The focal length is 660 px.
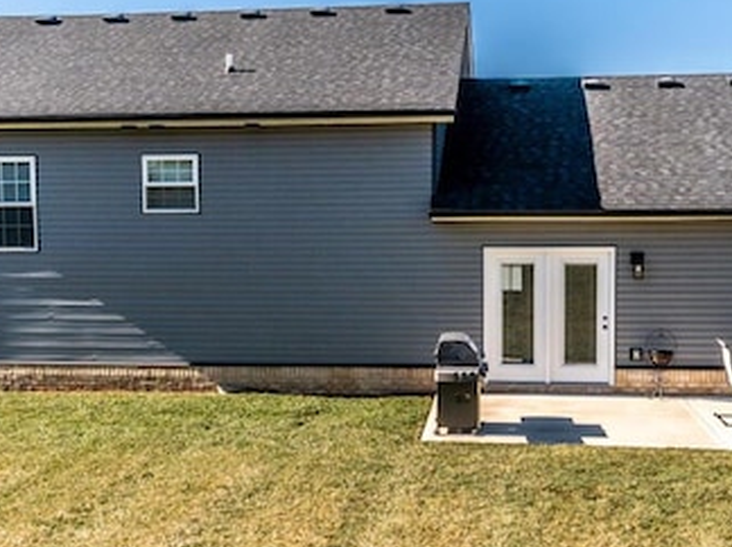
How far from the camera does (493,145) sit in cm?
1148

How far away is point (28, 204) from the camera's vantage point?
11.6m

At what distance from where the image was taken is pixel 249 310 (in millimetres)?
11011

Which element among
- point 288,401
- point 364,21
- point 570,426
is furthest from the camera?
point 364,21

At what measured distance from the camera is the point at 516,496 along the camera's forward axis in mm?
6371

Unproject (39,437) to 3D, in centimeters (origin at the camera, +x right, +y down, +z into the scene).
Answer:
(-393, 197, 913)

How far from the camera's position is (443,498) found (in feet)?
21.1

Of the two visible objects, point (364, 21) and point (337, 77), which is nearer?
point (337, 77)

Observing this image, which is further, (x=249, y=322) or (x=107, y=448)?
(x=249, y=322)

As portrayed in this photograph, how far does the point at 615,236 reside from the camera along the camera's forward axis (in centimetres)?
978

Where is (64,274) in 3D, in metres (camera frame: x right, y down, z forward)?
(-4.74, -0.05, 11.59)

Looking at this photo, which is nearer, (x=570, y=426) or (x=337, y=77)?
(x=570, y=426)

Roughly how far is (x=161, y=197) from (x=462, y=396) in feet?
19.6

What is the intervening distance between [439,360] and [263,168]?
171 inches

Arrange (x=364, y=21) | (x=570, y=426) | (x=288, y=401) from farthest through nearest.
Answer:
(x=364, y=21), (x=288, y=401), (x=570, y=426)

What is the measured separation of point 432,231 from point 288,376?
325 cm

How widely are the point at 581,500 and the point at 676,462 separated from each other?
160 cm

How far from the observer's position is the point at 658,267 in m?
9.67

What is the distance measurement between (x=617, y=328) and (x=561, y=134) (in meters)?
3.78

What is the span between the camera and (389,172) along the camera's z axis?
10.3 m

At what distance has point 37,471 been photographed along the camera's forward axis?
787 centimetres

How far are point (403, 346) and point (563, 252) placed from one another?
2940mm

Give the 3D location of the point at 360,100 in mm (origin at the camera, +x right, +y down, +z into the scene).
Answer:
(-44, -2732, 10242)
